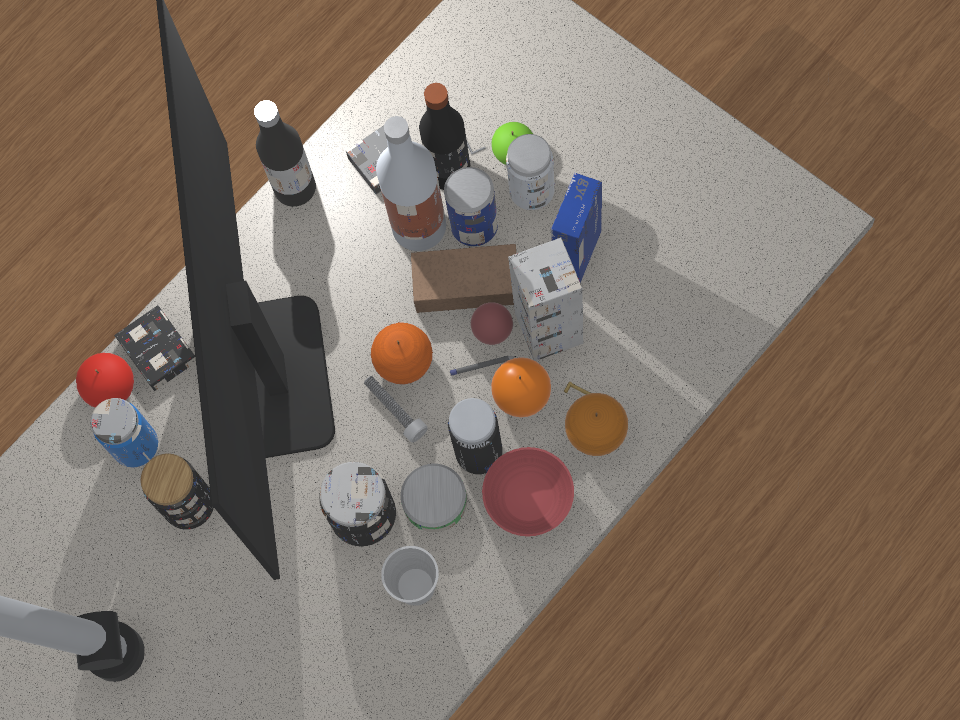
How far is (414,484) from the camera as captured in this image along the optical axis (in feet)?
7.392

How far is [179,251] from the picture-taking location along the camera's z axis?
3.211 meters

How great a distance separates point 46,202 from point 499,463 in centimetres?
137.2

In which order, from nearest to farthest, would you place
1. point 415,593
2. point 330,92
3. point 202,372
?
point 202,372 → point 415,593 → point 330,92

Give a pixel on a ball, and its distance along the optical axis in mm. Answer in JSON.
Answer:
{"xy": [491, 323], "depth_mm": 2298}

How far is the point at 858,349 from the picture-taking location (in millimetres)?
3069

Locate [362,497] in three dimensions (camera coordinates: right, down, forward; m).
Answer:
(-0.147, 0.172, 2.172)

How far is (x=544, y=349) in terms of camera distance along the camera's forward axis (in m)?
2.305

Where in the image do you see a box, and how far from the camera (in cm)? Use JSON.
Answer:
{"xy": [462, 278], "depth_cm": 233.2}

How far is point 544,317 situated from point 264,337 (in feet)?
1.155

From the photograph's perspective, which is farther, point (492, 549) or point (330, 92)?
point (330, 92)

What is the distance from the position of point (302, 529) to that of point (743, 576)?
3.167ft

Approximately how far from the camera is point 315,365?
2.342 m

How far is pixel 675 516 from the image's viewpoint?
299.1 cm

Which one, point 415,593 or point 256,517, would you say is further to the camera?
point 415,593

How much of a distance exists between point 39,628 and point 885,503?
61.14 inches

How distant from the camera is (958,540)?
2.947 metres

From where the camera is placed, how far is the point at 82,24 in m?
3.382

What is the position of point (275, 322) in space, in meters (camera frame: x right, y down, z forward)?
(-0.278, -0.051, 2.366)
